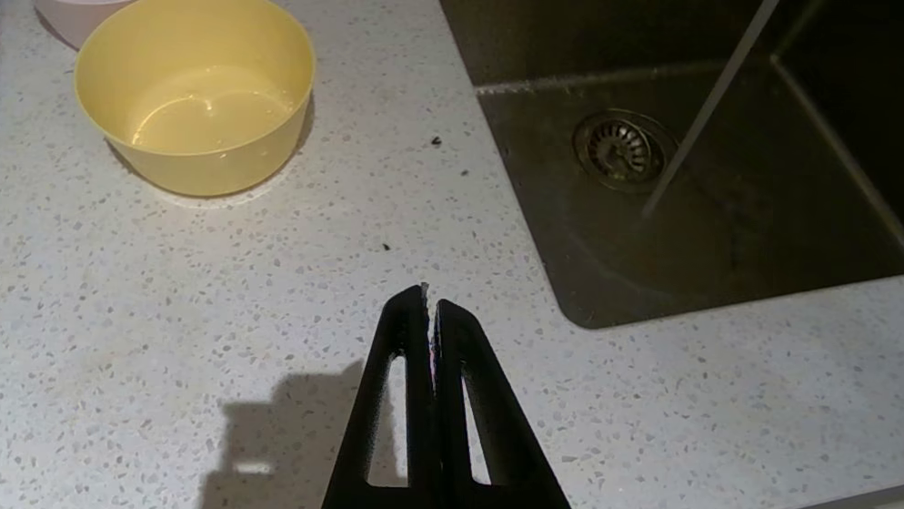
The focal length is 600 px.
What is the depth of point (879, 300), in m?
0.317
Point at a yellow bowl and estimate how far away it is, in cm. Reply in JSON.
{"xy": [194, 69], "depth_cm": 33.8}
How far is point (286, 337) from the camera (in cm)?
28.1
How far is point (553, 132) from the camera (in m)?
0.645
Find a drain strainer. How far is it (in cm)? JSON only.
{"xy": [626, 147], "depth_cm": 64.3}
